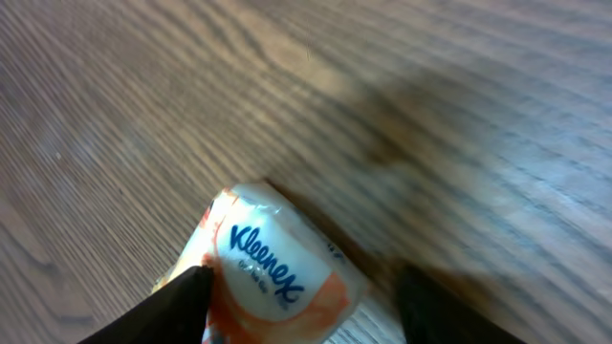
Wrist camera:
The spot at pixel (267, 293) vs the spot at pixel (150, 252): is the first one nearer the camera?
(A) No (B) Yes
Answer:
(B) Yes
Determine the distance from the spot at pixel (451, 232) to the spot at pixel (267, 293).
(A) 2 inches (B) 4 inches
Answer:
(A) 2 inches
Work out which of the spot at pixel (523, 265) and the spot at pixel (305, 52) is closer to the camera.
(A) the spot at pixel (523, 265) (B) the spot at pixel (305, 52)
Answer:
(A) the spot at pixel (523, 265)
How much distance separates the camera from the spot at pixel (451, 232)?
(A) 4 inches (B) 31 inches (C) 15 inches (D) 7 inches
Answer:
(A) 4 inches
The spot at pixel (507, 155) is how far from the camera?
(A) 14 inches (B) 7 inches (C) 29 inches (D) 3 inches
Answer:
(D) 3 inches
